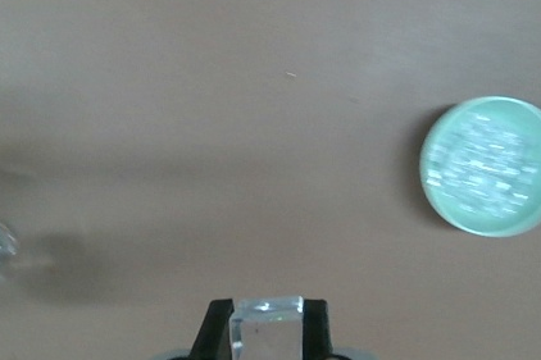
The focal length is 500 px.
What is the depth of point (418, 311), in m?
0.541
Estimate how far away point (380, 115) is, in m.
0.520
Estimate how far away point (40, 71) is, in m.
0.520
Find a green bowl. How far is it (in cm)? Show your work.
Position in the image: (495, 164)
Endpoints: (495, 96), (495, 236)
Size in pixels = 236 - 96 = 140 px
True size ≈ 13.7 cm
Depth = focal length * true size / size in pixels = 500 * 13.7 / 140 = 48.9 cm
